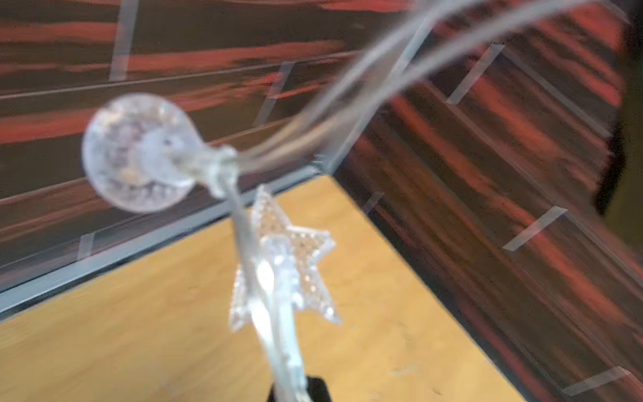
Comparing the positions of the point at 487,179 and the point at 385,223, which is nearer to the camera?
the point at 487,179

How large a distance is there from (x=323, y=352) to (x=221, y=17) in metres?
0.441

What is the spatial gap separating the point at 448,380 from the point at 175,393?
1.423 ft

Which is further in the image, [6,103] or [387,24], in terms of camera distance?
[387,24]

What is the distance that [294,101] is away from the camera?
579 millimetres

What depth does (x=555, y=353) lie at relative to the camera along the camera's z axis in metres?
0.717

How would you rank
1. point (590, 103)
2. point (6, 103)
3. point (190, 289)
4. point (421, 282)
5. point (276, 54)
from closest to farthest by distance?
point (6, 103), point (276, 54), point (190, 289), point (590, 103), point (421, 282)

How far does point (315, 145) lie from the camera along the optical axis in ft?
2.608

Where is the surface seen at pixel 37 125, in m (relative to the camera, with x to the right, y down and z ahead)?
(-0.218, -0.054, 0.282)

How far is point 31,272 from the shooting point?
1.376 ft

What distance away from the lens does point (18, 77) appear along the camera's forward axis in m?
0.243

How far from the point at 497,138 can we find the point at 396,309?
316 mm

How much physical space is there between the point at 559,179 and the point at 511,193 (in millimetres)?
72

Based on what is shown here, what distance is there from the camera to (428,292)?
0.775m

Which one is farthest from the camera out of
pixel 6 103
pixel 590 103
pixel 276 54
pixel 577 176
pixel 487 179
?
pixel 487 179

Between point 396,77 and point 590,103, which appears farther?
point 396,77

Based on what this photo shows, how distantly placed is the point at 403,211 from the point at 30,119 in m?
0.670

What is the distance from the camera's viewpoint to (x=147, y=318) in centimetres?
47.9

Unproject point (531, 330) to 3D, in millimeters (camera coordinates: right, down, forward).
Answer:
(364, 208, 731)

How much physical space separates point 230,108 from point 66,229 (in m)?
0.220

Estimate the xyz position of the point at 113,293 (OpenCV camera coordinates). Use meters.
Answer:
(-0.259, 0.107, 0.475)

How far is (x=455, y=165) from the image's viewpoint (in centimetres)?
72.3

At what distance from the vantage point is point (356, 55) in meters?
0.619
